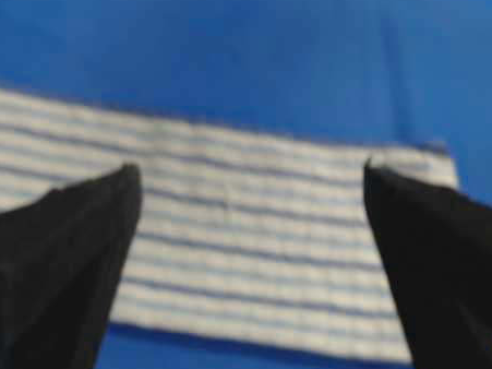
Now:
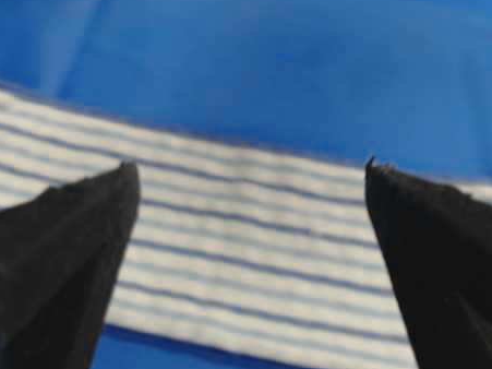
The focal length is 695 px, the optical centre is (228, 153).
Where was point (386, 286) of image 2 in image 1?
[299, 255]
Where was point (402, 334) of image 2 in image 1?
[311, 301]
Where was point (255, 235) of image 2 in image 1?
[169, 208]
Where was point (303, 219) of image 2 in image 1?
[217, 191]
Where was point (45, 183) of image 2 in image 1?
out of view
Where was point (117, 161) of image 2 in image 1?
[28, 137]
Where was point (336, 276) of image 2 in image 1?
[248, 247]
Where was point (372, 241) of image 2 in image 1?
[287, 212]
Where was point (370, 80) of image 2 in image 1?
[285, 44]
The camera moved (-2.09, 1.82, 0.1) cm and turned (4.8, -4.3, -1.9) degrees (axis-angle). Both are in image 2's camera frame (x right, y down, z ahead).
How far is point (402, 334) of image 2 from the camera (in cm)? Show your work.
Same point in image 1: (311, 301)
Lens distortion: small
Corrected for the turn = (311, 301) rotated by (-4.8, 4.3, 1.9) degrees = (361, 369)
Disparity in x = 361 − 402 = -41 px
Pixels from centre = 361 − 228 = 133 px
Depth = (focal length × move right − pixels from centre × move ahead) ÷ disparity = (695 × (-2.09) − 133 × 0.1) ÷ (-41) = (-1452.55 − 13.3) ÷ (-41) = -1465.85 ÷ (-41) = 35.8 cm
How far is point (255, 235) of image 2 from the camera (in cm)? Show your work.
Same point in image 1: (169, 208)
Lens distortion: small
Corrected for the turn = (169, 208) rotated by (-4.8, 4.3, 1.9) degrees = (218, 266)
Disparity in x = 218 − 255 = -37 px
Pixels from centre = 218 − 228 = -10 px
Depth = (focal length × move right − pixels from centre × move ahead) ÷ disparity = (695 × (-2.09) − (-10) × 0.1) ÷ (-37) = (-1452.55 − (-1)) ÷ (-37) = -1451.55 ÷ (-37) = 39.2 cm
